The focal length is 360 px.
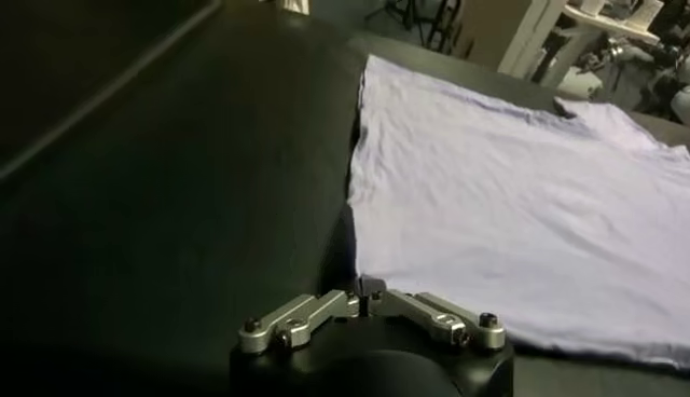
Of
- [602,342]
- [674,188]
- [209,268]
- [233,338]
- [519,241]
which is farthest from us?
[674,188]

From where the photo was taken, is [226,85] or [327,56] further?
[327,56]

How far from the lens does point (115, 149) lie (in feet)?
0.948

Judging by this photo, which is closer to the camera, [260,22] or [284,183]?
[284,183]

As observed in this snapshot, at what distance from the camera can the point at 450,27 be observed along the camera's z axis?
6.797ft

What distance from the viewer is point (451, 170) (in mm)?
376

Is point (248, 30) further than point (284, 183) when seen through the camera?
Yes

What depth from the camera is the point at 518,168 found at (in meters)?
0.412

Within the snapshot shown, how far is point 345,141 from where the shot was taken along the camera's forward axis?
37.3 centimetres

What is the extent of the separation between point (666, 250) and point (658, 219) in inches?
2.30

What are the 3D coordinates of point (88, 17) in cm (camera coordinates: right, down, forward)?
(-31.5, -22.3, 43.1)

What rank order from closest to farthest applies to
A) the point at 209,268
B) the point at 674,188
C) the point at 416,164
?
the point at 209,268 < the point at 416,164 < the point at 674,188

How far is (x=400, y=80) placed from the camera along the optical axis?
0.496m

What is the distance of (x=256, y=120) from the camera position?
363 mm

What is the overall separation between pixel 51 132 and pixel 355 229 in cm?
25.9

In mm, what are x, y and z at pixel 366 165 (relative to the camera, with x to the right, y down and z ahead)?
(20, -33, 345)

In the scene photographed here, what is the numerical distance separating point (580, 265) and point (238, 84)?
39.4 centimetres

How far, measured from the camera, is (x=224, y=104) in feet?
1.213

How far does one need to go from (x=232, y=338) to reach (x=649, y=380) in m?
0.291

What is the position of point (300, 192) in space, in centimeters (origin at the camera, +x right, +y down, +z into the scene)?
(-3.9, -0.6, 30.4)

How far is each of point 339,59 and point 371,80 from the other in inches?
2.76

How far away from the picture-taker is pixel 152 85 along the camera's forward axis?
364mm

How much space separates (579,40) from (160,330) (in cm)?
169.4
